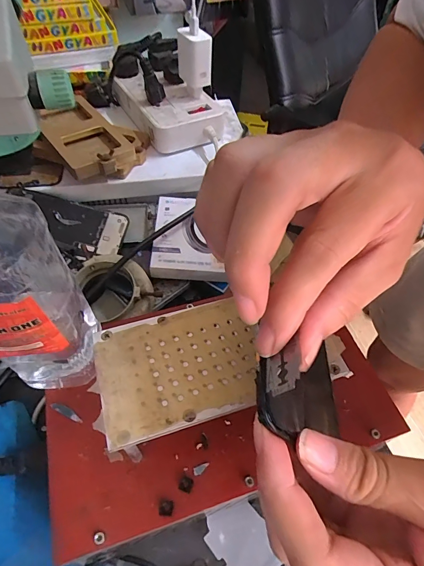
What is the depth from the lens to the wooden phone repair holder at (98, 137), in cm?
46.8
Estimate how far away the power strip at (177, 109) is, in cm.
50.4
